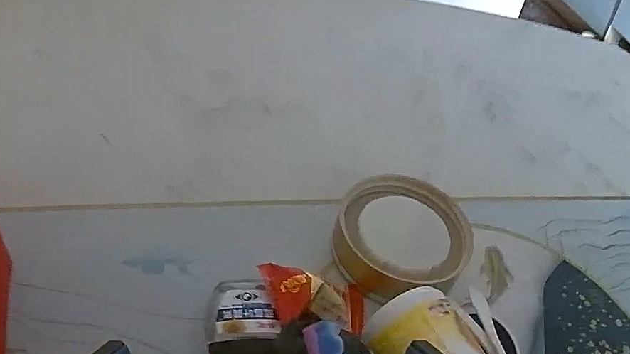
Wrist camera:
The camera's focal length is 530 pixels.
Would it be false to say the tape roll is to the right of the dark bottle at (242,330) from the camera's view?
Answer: no
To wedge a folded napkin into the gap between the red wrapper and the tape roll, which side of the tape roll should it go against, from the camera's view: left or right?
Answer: left
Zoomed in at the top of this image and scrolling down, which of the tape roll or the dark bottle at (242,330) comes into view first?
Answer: the tape roll
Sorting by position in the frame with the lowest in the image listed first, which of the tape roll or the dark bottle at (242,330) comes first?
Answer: the dark bottle
